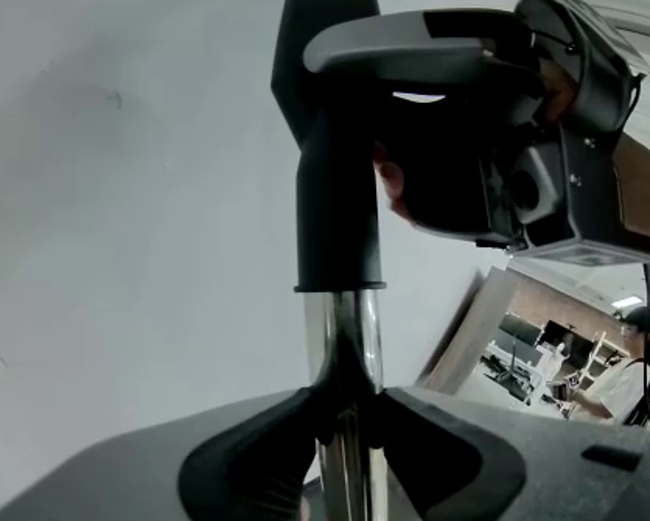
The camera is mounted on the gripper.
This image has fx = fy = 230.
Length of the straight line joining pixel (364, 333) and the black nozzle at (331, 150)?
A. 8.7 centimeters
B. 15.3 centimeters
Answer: A. 8.7 centimeters
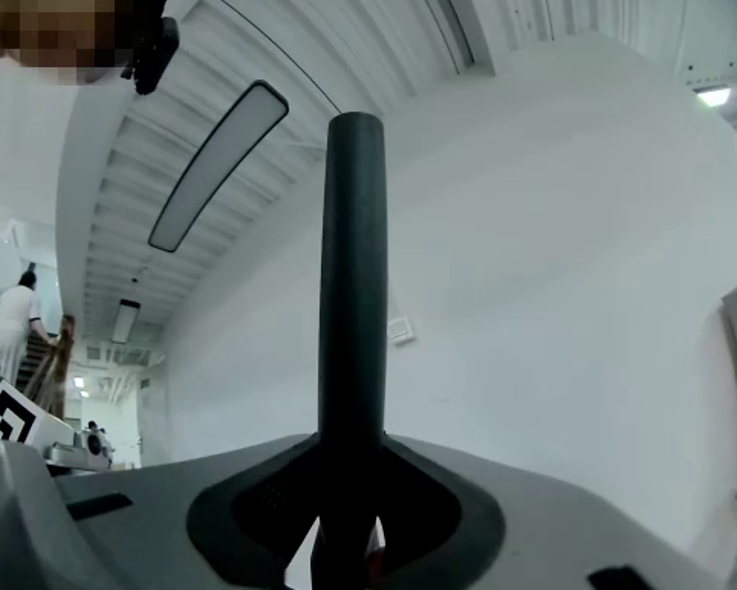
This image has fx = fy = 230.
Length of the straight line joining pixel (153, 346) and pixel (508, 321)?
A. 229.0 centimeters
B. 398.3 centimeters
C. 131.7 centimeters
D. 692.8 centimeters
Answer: B. 398.3 centimeters
